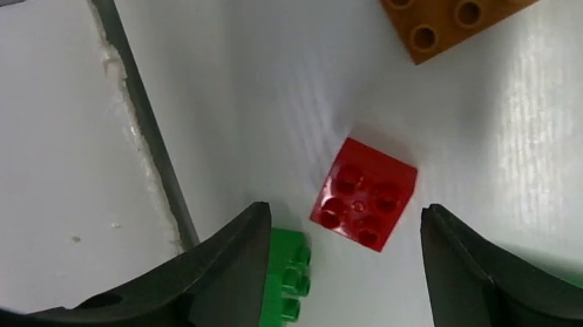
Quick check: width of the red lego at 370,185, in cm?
3.1 cm
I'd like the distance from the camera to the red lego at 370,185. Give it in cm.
17.2 cm
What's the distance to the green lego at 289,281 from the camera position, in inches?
7.4 in
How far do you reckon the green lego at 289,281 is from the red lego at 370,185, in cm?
5.5 cm
